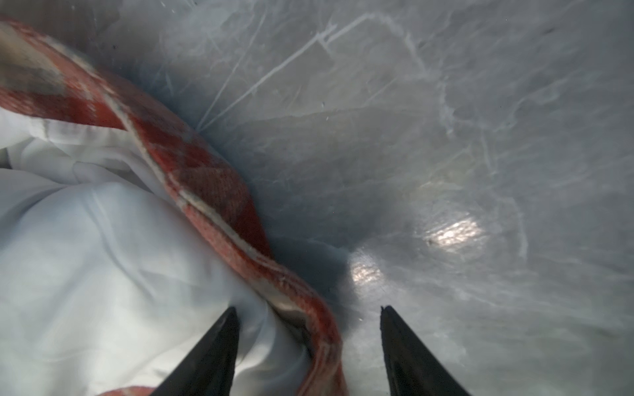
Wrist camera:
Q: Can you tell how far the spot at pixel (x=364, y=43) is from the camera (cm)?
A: 10
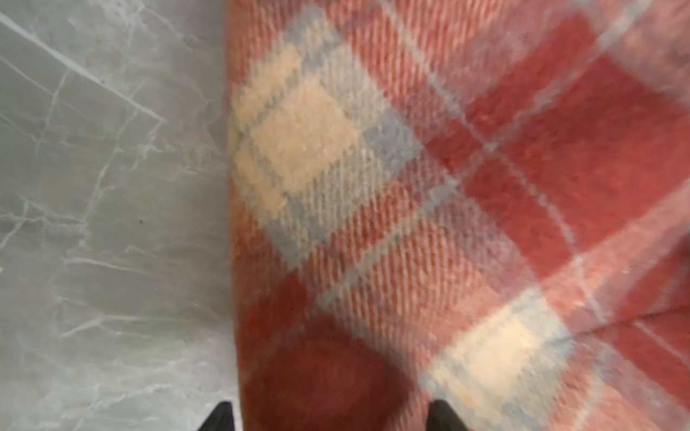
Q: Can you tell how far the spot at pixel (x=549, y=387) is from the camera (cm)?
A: 12
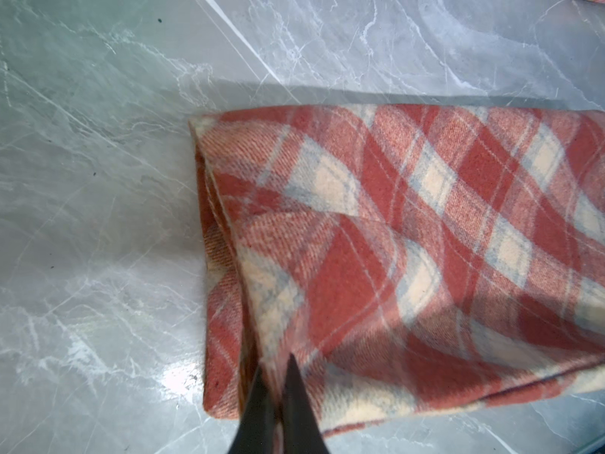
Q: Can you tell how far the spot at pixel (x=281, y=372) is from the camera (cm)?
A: 8
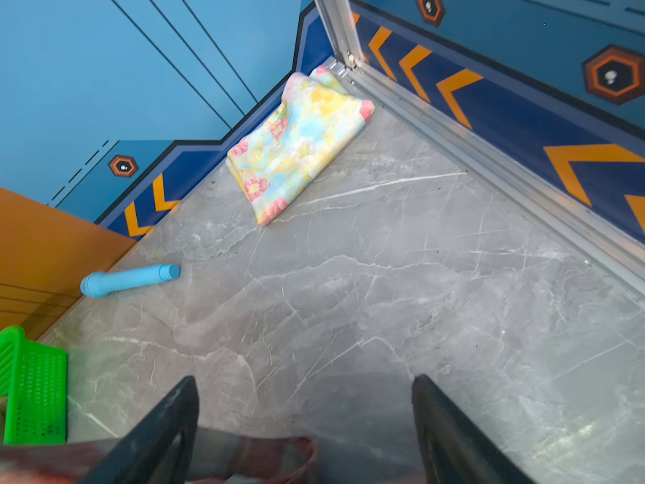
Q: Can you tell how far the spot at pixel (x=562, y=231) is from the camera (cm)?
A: 30
